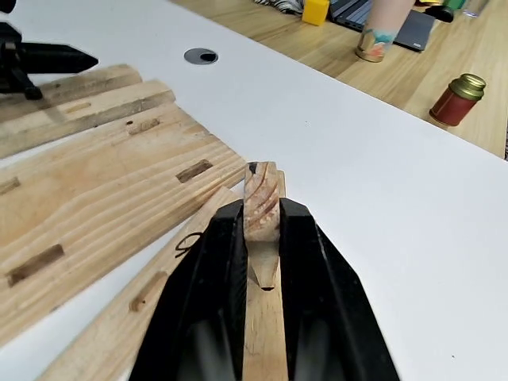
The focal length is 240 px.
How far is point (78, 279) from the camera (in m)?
0.18
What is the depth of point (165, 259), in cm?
19.9
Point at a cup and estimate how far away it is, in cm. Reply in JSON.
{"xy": [374, 40], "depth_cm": 48.4}
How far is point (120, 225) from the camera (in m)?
0.21
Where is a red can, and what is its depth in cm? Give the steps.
Pixel: (453, 98)
Edges: (446, 88), (470, 109)
Size in pixels = sqrt((470 - 446)^2 + (109 - 88)^2) = 32 px
Physical size: about 5.1 cm
Distance = focal length * physical size / size in pixels = 240 * 5.1 / 32 = 38.2 cm
